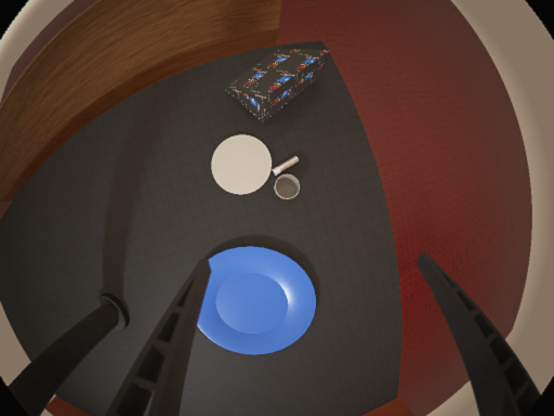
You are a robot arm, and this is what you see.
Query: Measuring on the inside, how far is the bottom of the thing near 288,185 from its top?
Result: 2.4 centimeters
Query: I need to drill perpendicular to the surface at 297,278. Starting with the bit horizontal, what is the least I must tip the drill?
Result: 82 deg
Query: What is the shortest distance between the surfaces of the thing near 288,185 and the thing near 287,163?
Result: 0.7 centimeters
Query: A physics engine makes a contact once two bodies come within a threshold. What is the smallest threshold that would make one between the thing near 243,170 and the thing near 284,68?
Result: 3.1 centimeters
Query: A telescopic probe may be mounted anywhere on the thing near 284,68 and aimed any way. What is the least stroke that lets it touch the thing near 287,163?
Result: 7.5 centimeters
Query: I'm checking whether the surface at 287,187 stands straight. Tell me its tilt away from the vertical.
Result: 89 deg
